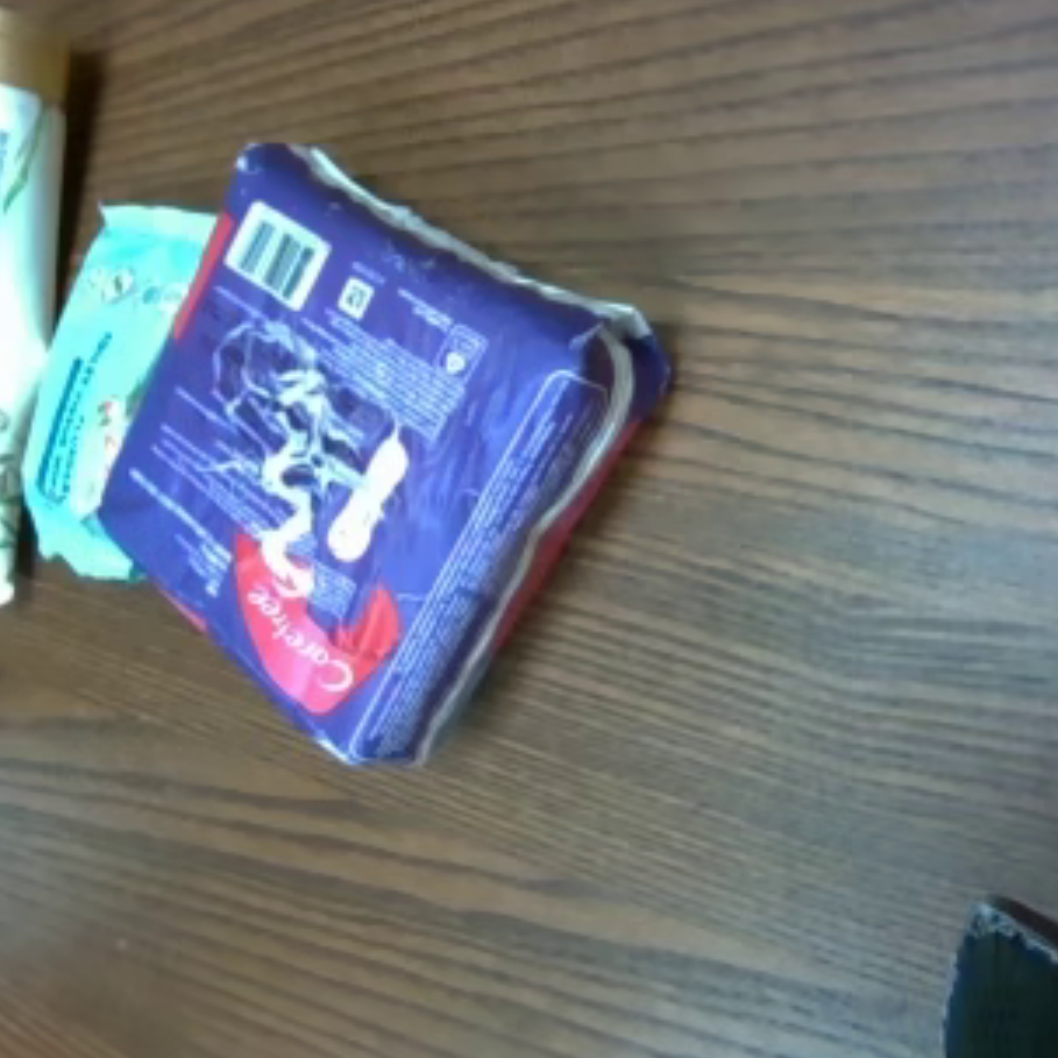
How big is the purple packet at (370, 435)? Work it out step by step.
Actual span: about 12.1 cm
Endpoints: (253, 671), (464, 249)
Span in the image = sqrt((464 - 253)^2 + (671 - 249)^2) = 472 px
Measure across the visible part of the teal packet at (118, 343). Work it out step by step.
Actual span: about 12.6 cm
Endpoints: (70, 565), (148, 206)
Span in the image = sqrt((148 - 70)^2 + (565 - 206)^2) = 367 px
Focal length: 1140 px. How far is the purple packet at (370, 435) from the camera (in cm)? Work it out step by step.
Depth = focal length * actual span / span in the image = 1140 * 12.1 / 472 = 29.2 cm
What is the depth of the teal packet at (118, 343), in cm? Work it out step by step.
Depth = focal length * actual span / span in the image = 1140 * 12.6 / 367 = 39.1 cm
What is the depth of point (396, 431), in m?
0.273
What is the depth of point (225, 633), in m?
0.307
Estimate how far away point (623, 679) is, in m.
0.301
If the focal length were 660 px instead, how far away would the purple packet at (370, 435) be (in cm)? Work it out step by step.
Depth = focal length * actual span / span in the image = 660 * 12.1 / 472 = 16.9 cm
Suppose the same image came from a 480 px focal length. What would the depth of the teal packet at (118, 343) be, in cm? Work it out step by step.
Depth = focal length * actual span / span in the image = 480 * 12.6 / 367 = 16.5 cm
